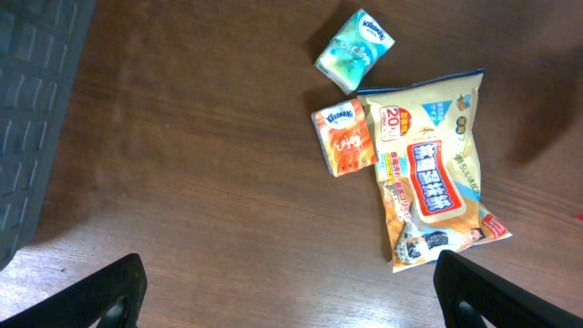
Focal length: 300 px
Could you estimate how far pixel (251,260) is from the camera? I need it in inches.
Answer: 13.7 in
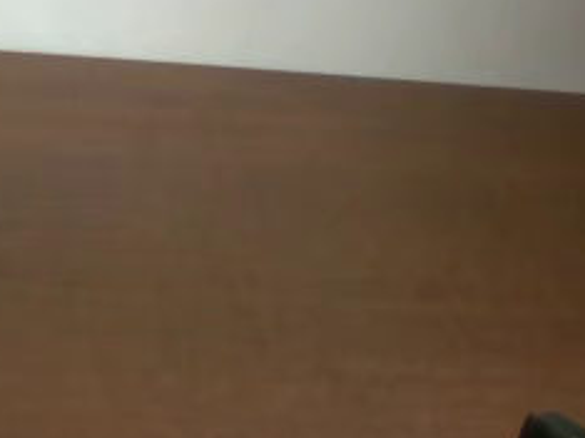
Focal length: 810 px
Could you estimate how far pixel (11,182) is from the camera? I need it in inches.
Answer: 17.3 in
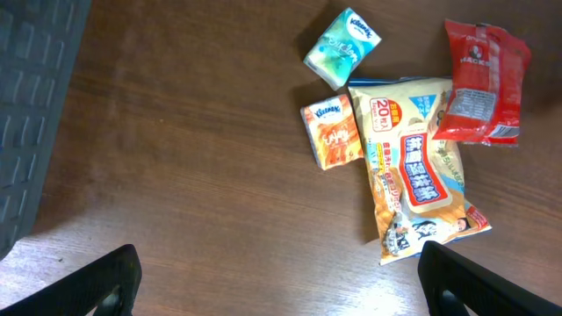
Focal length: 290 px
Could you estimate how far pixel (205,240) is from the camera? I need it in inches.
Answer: 13.4 in
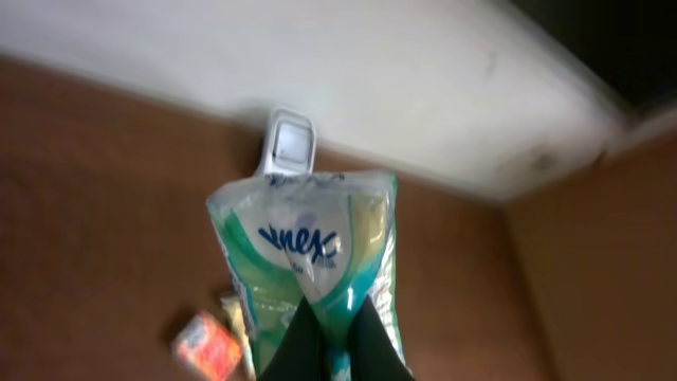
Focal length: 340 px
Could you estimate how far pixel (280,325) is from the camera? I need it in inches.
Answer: 4.3 in
